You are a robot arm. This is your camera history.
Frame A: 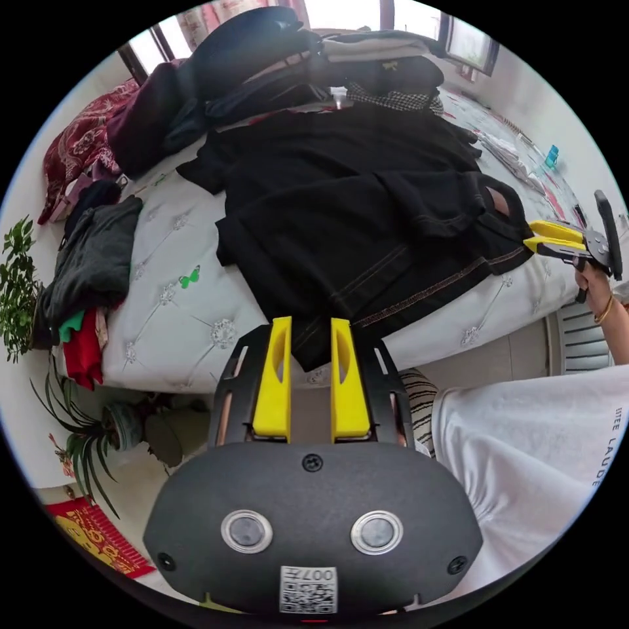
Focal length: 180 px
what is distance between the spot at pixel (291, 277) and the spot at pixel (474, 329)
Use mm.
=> 217 millimeters
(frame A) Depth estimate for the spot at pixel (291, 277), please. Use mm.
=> 173 millimeters
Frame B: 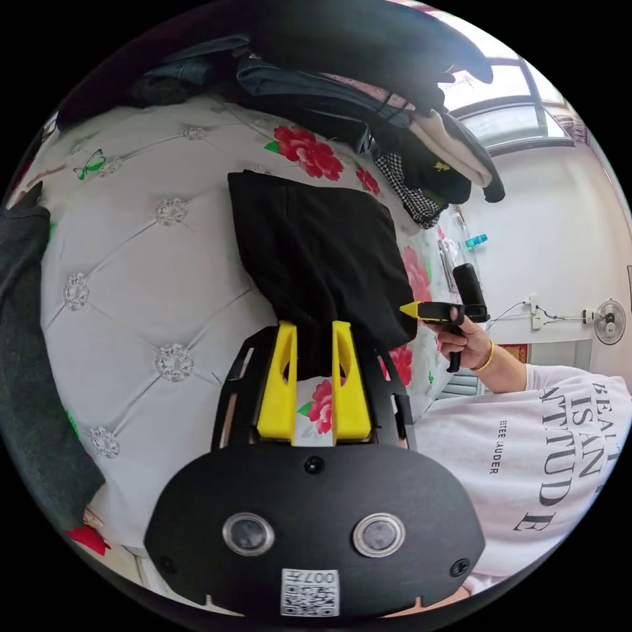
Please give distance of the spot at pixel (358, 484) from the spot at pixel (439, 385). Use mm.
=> 556 millimeters
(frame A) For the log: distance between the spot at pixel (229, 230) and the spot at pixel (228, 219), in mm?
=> 16 millimeters
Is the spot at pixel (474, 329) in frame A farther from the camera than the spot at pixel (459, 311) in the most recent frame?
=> No
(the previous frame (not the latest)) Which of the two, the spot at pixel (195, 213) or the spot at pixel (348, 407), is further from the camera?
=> The spot at pixel (195, 213)
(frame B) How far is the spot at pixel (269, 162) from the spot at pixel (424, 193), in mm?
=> 424 millimeters
